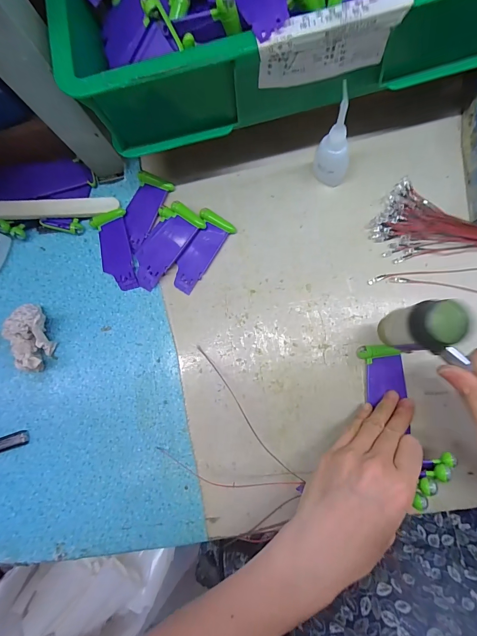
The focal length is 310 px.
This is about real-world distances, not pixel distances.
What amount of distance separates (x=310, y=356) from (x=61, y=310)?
28.0cm

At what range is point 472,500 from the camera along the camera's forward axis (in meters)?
0.27

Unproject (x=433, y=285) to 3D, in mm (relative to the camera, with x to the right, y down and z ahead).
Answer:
(197, -32, 304)

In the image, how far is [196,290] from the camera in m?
0.34

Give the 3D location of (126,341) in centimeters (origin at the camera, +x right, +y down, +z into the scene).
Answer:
(-12.0, 2.6, 34.2)

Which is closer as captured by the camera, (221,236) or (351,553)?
(351,553)

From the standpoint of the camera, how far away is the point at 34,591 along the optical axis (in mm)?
567

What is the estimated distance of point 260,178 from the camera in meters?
0.35

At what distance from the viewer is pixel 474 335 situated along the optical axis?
0.29m

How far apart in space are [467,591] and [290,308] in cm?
33.2

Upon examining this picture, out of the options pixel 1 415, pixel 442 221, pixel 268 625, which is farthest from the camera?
pixel 1 415

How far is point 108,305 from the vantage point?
35.2 cm

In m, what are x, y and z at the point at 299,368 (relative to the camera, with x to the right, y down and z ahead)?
(0.063, 0.052, 0.314)

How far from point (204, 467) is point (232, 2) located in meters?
0.38

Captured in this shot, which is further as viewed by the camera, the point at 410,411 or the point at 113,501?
the point at 113,501

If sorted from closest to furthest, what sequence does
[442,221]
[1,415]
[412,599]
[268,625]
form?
[268,625]
[412,599]
[442,221]
[1,415]

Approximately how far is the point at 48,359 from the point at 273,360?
24.5cm

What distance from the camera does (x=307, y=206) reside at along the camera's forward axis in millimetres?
336

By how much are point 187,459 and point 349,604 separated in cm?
19.4

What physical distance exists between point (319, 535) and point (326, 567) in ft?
0.06

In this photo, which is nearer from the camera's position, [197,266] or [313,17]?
[313,17]

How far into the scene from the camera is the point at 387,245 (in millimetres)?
315

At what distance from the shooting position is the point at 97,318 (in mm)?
351
